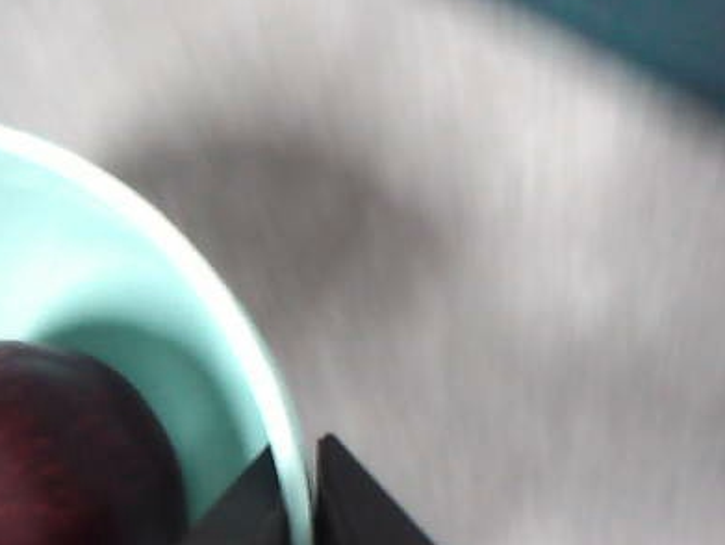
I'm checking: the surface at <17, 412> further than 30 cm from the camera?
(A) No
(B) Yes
A

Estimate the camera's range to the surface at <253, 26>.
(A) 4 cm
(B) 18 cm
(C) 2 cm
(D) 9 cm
B

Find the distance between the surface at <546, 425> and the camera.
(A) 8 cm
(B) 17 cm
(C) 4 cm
B

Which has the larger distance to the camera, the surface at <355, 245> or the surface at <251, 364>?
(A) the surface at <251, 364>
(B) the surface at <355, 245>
B

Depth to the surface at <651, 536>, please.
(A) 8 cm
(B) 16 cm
B

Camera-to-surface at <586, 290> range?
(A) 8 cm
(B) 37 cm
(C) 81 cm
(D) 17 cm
D

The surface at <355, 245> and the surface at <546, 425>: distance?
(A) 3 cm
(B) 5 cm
B

